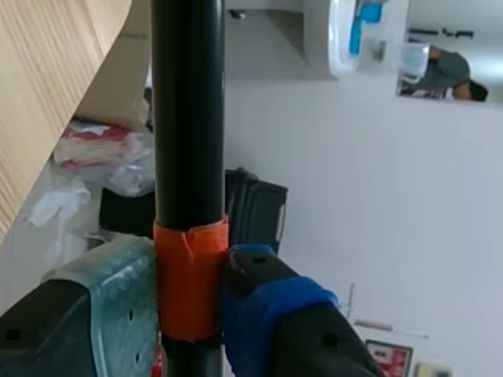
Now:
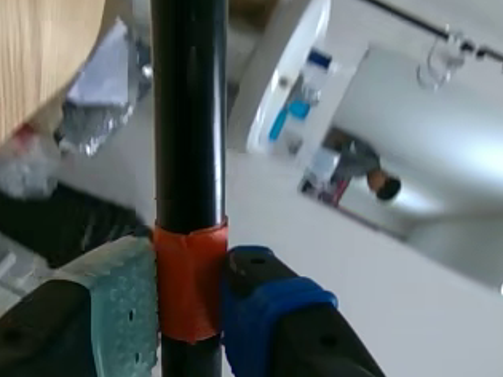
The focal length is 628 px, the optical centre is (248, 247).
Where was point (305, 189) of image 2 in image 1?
[404, 90]
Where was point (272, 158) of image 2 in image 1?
[360, 72]
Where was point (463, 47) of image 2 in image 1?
out of view
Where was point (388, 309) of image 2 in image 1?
out of view
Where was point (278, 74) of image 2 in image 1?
out of view
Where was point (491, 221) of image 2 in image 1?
out of view
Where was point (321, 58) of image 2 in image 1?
out of view
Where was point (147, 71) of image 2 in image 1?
hidden
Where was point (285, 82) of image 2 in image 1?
out of view
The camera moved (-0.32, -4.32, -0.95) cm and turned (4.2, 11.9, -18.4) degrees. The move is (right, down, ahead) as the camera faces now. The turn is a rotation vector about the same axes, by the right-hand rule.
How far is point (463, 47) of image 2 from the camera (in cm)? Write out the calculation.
Same point in image 1: out of view, so can't triangulate
Depth: about 144.3 cm
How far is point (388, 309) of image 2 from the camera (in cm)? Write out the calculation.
Same point in image 1: out of view, so can't triangulate
Depth: about 225.2 cm
